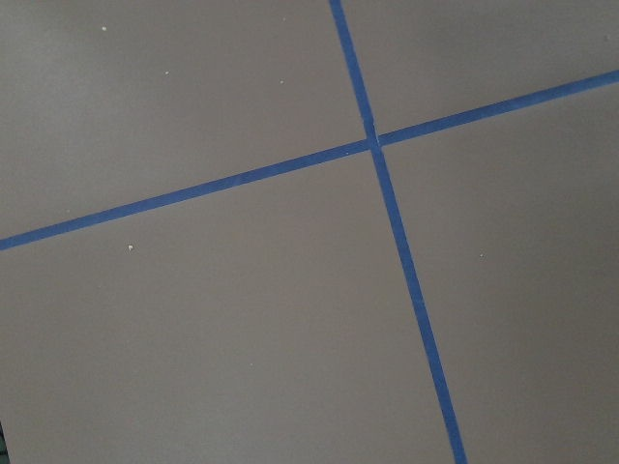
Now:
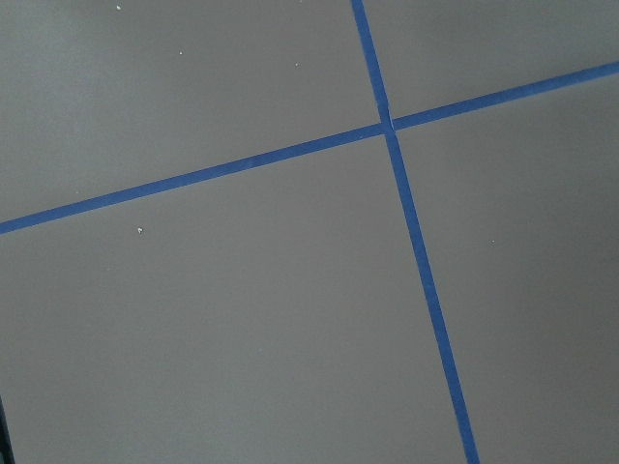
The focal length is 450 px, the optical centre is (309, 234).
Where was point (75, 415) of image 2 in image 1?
[71, 430]
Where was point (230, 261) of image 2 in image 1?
[220, 278]
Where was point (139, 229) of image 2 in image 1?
[130, 246]
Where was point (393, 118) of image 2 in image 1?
[378, 134]
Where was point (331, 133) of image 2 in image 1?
[317, 150]
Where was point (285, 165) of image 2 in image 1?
[273, 182]
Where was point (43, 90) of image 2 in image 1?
[33, 111]
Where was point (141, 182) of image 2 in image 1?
[131, 200]
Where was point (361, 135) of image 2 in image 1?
[347, 151]
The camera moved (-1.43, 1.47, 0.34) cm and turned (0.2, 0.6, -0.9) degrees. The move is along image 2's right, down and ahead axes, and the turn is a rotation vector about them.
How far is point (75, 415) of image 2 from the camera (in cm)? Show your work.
Same point in image 1: (71, 430)
Lens distortion: small
Corrected for the turn = (71, 430) rotated by (-0.2, -0.6, 0.9) degrees = (61, 429)
Shift in x = 61 - 75 = -14 px
Pixels from centre = 61 - 309 = -248 px
Depth = (focal length * move right - pixels from centre * move ahead) / shift = (450 * (-1.43) - (-248) * 0.34) / (-14) = (-643.5 - (-84.32)) / (-14) = -559.18 / (-14) = 39.9 cm
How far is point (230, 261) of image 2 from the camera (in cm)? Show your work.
Same point in image 1: (220, 278)
Lens distortion: small
Corrected for the turn = (220, 278) rotated by (-0.2, -0.6, 0.9) degrees = (214, 278)
Shift in y = 278 - 261 = 17 px
Pixels from centre = 278 - 234 = 44 px
Depth = (focal length * move down - pixels from centre * move ahead) / shift = (450 * 1.47 - 44 * 0.34) / 17 = (661.5 - 14.96) / 17 = 646.54 / 17 = 38.0 cm
